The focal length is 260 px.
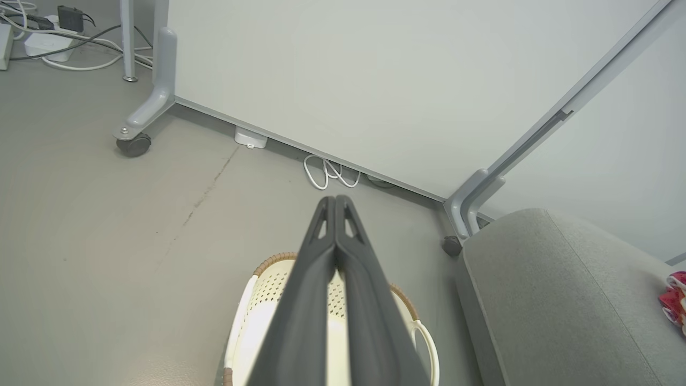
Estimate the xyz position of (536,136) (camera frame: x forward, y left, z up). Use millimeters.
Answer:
(755, -565, 141)

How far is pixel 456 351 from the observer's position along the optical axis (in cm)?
60.8

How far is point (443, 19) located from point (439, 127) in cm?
27.3

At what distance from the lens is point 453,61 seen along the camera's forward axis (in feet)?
2.04

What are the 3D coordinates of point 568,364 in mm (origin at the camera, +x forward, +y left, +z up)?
(388, -353, -283)

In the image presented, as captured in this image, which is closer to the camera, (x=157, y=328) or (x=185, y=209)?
(x=157, y=328)

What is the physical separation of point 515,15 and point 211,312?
85.6 cm

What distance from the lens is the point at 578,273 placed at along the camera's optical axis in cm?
44.7

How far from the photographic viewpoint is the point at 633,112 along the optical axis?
0.68 metres

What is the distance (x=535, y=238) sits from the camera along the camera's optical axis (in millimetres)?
533

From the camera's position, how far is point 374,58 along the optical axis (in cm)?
61.9

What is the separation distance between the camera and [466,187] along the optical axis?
0.89 metres

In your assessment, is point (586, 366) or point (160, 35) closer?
point (586, 366)

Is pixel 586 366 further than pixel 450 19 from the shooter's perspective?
No

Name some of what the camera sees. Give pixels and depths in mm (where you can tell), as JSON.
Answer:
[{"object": "seat", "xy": [557, 300], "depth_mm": 444}, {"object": "basket", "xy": [252, 300]}]

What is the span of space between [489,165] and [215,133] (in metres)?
0.85

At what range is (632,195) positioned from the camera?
0.87 m

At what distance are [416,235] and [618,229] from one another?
86.2cm
